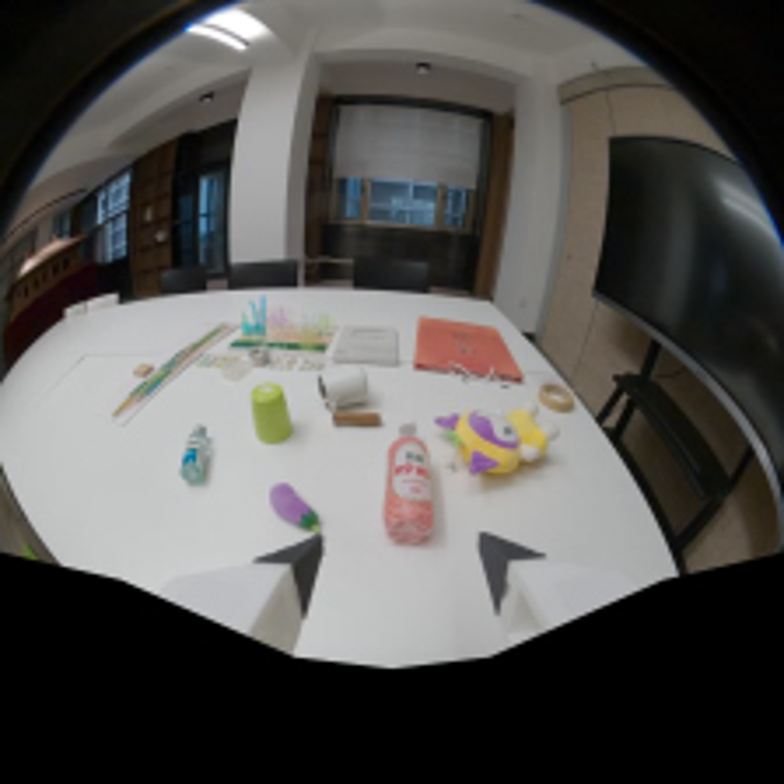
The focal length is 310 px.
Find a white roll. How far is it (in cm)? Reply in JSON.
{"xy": [344, 386], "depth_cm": 57.6}
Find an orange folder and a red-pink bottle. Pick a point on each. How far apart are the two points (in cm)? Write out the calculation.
Orange folder: at (467, 348), depth ≈ 88.6 cm
Red-pink bottle: at (411, 484), depth ≈ 38.2 cm
Offset across the image ≈ 32.2 cm
Depth offset = 88.6 − 38.2 = 50.4 cm
Straight-line distance = √(offset across the image² + depth offset²) = √(32.2² + 50.4²) = 59.8 cm
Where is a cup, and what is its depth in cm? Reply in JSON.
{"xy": [271, 411], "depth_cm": 48.1}
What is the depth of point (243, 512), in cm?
38.4
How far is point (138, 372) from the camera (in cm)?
63.7
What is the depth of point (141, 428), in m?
0.490
